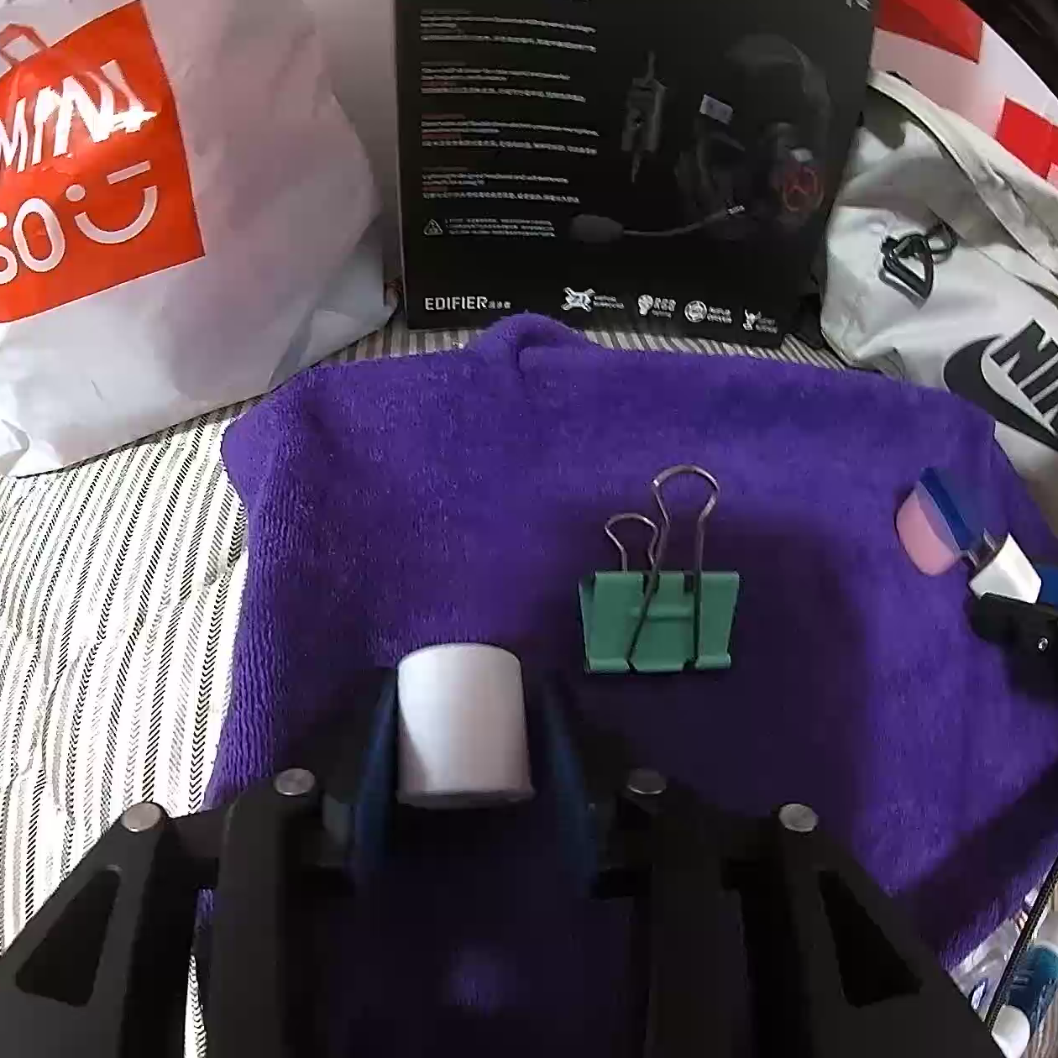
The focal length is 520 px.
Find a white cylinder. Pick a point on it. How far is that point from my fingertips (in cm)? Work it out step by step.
Where the fingertips would meet: at (467, 687), depth ~ 13.1 cm
White cylinder: at (459, 696), depth ~ 10.0 cm
Forward = object depth - fingertip depth = 10.0 - 13.1 = -3.1 cm
Right of the fingertips ~ -0.2 cm
Down from the fingertips ~ -0.6 cm
Distance = sqrt(forward**2 + right**2 + down**2) = sqrt((-3.1)**2 + (-0.2)**2 + (-0.6)**2) = 3.2 cm
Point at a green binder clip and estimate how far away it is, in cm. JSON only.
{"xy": [660, 620], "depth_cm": 12.4}
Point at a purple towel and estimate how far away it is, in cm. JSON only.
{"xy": [432, 499], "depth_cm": 15.3}
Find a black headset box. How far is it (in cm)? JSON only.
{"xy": [623, 150], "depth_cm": 15.4}
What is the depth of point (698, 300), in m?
0.21
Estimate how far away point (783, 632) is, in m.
0.14
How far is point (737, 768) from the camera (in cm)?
11.3
